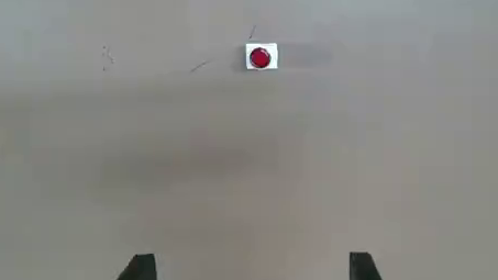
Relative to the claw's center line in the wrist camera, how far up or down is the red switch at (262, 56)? 82 mm up
